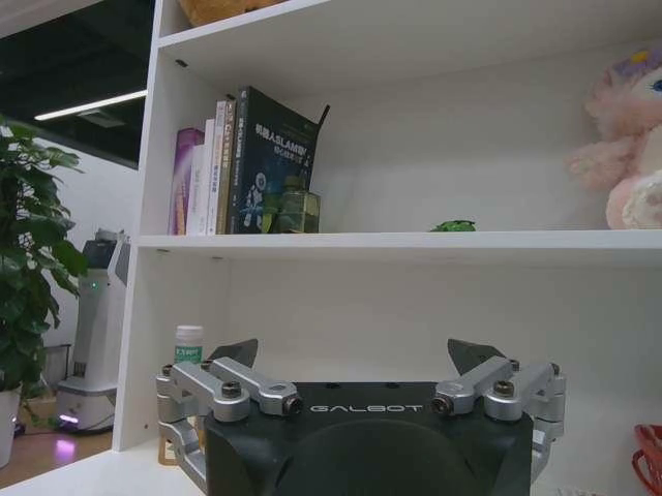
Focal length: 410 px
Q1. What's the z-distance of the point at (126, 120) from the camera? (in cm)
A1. 647.5 cm or so.

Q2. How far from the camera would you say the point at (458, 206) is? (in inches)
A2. Close to 27.1 in.

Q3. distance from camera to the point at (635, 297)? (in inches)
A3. The depth is 22.4 in.

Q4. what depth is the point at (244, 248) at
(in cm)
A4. Approximately 60.6 cm.

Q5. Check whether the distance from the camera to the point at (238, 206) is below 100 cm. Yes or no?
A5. yes

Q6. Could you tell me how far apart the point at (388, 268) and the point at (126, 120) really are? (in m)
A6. ~6.981 m

